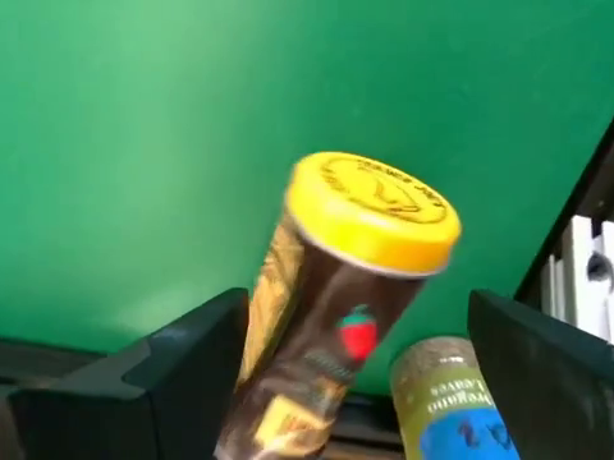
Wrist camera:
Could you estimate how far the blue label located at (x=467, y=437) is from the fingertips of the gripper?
6.4 centimetres.
